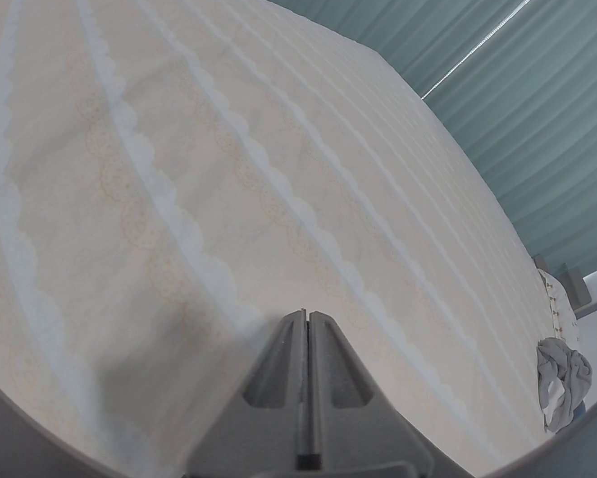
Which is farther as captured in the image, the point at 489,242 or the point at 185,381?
the point at 489,242

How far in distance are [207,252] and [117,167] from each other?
0.067 meters

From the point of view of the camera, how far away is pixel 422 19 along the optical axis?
85.7 centimetres

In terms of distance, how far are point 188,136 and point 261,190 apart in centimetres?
6.0

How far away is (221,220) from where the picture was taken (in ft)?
0.420

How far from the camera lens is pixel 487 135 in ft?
3.346

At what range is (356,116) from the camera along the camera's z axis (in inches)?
11.53

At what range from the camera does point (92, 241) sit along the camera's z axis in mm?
86

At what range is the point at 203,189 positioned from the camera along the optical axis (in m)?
0.129

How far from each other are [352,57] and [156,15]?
1.746ft

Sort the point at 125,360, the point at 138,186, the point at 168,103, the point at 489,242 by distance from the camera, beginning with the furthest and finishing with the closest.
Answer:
the point at 489,242, the point at 168,103, the point at 138,186, the point at 125,360

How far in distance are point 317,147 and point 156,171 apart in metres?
0.144

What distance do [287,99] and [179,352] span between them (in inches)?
9.16

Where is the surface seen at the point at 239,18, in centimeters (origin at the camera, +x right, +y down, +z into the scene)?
(-9.4, -32.6, 25.2)

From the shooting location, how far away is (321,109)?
246 mm

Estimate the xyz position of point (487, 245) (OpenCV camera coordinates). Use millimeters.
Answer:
(397, 28, 414)

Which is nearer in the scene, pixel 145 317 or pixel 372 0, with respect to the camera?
pixel 145 317

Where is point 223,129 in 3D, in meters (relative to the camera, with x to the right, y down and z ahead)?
(-0.055, -0.077, 0.153)

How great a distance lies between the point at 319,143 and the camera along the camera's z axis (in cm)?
21.2

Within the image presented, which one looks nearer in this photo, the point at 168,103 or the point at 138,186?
the point at 138,186

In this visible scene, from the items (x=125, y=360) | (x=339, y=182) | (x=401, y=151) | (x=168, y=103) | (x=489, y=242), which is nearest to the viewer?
(x=125, y=360)

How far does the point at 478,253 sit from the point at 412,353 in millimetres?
299

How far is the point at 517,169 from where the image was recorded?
3.293ft
